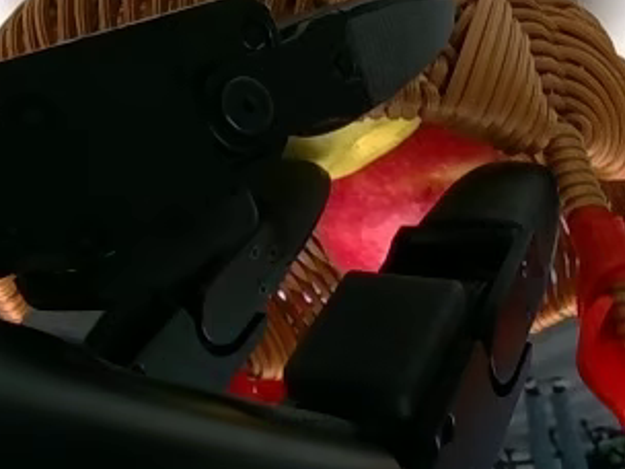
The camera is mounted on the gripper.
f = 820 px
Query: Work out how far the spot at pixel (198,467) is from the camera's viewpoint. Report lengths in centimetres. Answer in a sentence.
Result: The spot at pixel (198,467) lies at roughly 6.8 centimetres from the camera.
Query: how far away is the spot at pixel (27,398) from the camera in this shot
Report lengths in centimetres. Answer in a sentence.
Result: The camera sees the spot at pixel (27,398) at a depth of 6.1 centimetres.
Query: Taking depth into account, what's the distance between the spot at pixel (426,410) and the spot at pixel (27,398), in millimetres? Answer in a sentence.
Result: Measured point to point, the spot at pixel (426,410) and the spot at pixel (27,398) are 55 millimetres apart.
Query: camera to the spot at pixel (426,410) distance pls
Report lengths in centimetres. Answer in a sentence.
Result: The spot at pixel (426,410) appears at a camera distance of 10.3 centimetres.
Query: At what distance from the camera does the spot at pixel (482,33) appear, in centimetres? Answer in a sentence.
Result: The camera sees the spot at pixel (482,33) at a depth of 15.0 centimetres.
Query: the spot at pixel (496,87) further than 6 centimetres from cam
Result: Yes
